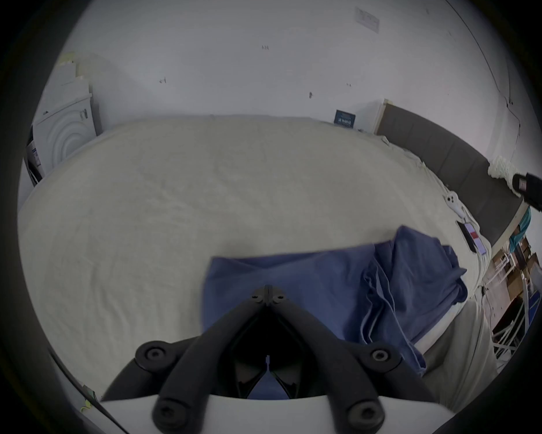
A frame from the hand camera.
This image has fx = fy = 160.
Please tell me the depth of point (391, 291) as seen from the camera. Report lengths in centimetres. Don't use digits.
=> Seventeen centimetres.
Which is closer to the camera if you compare point (175, 185) and point (209, 87)?
=> Point (175, 185).
So how far away from us is point (212, 295) in this picture? Report lengths in centimetres. Don't use digits.
=> Fifteen centimetres.
How far away from the viewer does point (167, 312) sit? Report lengths in centimetres. Don't use digits.
=> Thirteen centimetres.
Is point (232, 160) set back farther from the camera than point (194, 95)? Reply YES or NO.
=> NO.
What distance separates point (212, 295) from point (194, 95)? Report lengths in centimetres. Don't use digits.
=> One hundred fifteen centimetres.
need distance point (175, 185) to point (209, 87)
Report lengths in centimetres. Don't use digits.
=> Ninety-two centimetres.
Please compute the straight-line distance between point (391, 291) and point (232, 160). Report lengths in centimetres. Don't use digits.
=> Thirty-nine centimetres.
